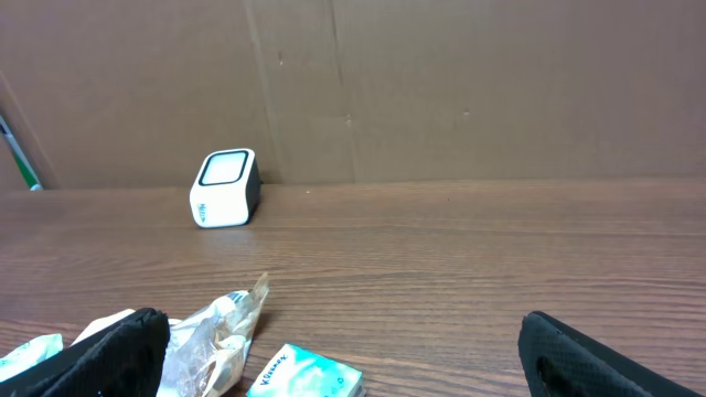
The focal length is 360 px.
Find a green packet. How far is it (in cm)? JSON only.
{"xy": [300, 374], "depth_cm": 26.5}
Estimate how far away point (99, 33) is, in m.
0.66
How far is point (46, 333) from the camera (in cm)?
38.7
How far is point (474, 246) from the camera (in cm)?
43.2
